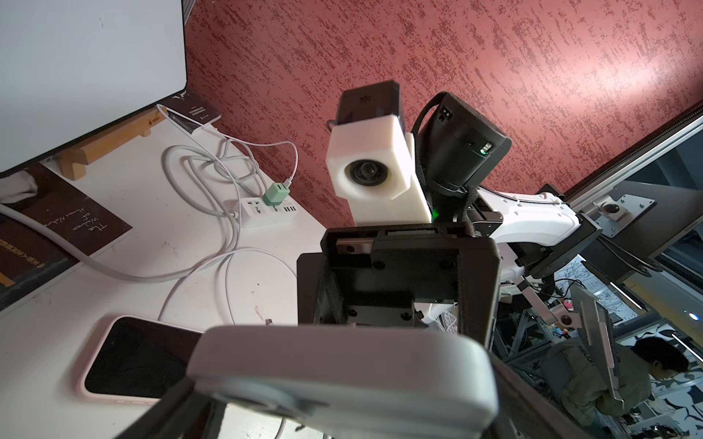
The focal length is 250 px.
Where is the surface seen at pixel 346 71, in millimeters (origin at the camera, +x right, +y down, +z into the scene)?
(-5, -338, 608)

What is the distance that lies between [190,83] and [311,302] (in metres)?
0.754

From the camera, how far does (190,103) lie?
590mm

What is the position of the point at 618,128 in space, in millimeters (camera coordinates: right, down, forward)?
(663, -206, 603)

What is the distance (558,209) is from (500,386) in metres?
0.355

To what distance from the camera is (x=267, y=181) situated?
2.134ft

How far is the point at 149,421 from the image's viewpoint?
0.199 ft

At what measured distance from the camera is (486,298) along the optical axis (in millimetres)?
123

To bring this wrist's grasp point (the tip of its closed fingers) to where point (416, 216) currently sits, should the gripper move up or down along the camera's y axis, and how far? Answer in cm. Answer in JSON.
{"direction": "up", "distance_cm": 5.1}

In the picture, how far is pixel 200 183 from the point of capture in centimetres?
46.9

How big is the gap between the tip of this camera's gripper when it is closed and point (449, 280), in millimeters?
91

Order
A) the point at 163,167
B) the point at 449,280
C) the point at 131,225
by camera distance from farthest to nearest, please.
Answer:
the point at 163,167, the point at 131,225, the point at 449,280

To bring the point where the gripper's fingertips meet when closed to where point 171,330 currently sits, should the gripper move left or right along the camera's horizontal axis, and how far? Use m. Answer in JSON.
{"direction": "left", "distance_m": 0.211}

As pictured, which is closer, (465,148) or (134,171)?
(465,148)

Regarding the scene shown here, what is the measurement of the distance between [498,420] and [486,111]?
0.701m

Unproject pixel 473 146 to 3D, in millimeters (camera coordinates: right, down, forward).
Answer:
(97, -52, 193)

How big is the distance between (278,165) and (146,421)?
2.337ft

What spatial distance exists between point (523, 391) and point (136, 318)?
1.173 feet

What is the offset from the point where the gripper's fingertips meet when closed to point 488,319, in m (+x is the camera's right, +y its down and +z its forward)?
(0.066, -0.005, 0.022)

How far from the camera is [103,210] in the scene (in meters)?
0.317

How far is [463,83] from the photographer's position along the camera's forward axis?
59.6cm

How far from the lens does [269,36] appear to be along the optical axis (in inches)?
23.27

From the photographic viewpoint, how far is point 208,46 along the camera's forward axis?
0.614 m

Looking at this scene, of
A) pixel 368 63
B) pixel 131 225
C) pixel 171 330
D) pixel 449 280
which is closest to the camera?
pixel 449 280

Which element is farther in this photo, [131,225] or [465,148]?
[131,225]

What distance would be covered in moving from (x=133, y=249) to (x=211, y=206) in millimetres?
153
